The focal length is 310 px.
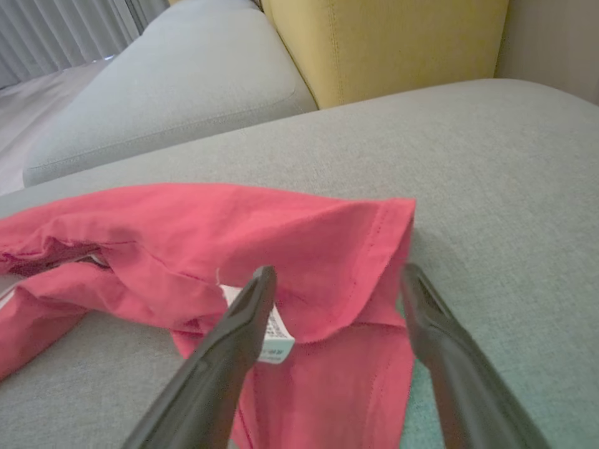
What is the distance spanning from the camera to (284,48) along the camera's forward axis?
88.0 centimetres

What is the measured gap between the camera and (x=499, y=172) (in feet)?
0.77

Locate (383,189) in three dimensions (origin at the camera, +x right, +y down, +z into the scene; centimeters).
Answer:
(6.7, -2.8, 24.1)

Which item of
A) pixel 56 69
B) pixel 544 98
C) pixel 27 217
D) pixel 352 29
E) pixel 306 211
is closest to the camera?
pixel 306 211

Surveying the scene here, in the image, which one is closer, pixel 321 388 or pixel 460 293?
pixel 321 388

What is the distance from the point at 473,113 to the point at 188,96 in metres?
0.49

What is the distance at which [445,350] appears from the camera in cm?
6.8

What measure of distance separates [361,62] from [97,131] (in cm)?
46.9

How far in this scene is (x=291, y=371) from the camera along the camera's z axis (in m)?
0.14

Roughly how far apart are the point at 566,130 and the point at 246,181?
0.999 feet

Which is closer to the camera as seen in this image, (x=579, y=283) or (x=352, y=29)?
(x=579, y=283)

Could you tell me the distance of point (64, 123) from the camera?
0.63 meters

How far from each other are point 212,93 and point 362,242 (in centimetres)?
53.7

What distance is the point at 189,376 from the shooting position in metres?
0.07

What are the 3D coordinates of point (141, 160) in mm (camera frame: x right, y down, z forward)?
(-183, -74, 384)

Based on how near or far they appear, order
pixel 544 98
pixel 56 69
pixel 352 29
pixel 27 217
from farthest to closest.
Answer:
pixel 56 69 → pixel 352 29 → pixel 544 98 → pixel 27 217

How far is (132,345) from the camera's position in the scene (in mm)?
185

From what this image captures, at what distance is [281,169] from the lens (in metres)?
0.29

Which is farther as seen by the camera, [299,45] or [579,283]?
[299,45]

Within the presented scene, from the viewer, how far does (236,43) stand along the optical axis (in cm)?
84.5

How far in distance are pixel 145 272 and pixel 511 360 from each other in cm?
18.7

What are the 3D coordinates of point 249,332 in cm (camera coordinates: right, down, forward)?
(-1.3, 2.9, 8.2)

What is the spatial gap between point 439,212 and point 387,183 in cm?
5.1
